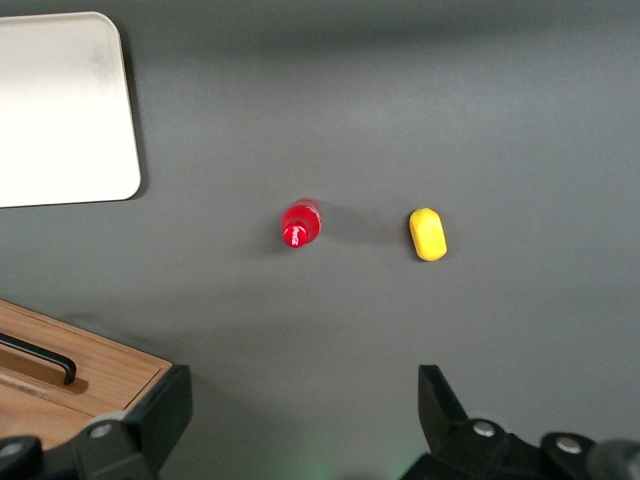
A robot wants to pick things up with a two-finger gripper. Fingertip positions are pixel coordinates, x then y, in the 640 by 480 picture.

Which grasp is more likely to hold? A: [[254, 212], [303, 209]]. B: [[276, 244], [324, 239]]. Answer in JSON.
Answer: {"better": "B", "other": "slips"}

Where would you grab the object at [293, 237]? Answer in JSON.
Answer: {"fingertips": [[275, 229], [321, 224]]}

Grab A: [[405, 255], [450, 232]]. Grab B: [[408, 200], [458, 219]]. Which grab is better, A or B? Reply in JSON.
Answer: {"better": "A", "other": "slips"}

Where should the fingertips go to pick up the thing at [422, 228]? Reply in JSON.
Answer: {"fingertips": [[404, 237], [444, 228]]}

